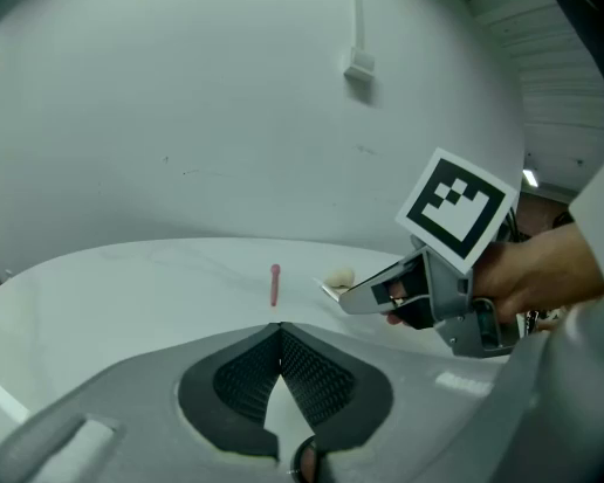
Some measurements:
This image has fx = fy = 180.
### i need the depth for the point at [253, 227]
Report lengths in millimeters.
About 517 mm

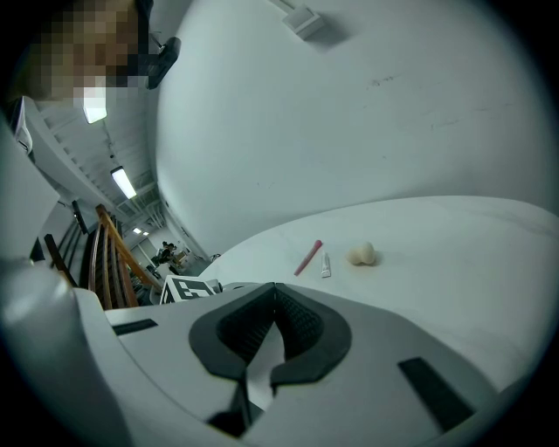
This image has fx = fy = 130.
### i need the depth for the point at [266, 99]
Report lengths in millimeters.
About 367 mm

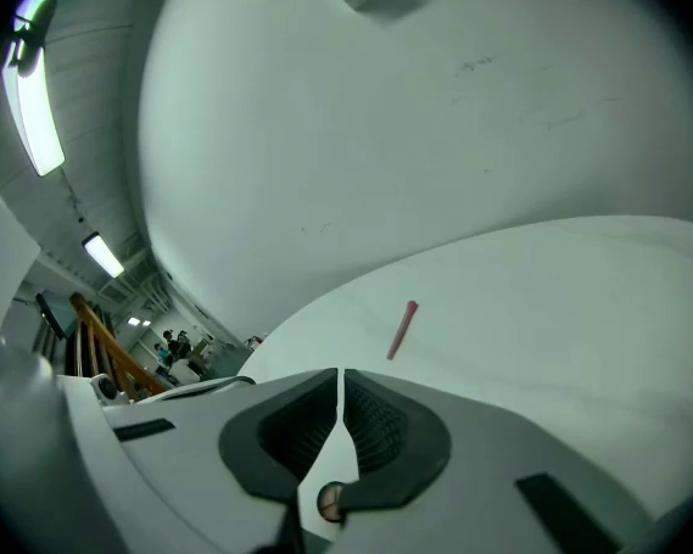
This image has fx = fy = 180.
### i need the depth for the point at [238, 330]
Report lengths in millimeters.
About 2081 mm

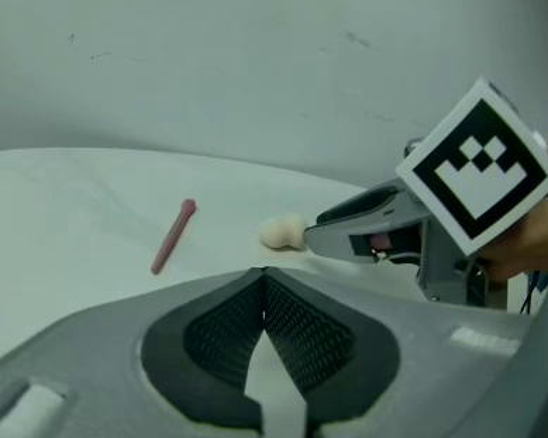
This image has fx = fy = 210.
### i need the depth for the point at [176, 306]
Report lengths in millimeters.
About 76 mm

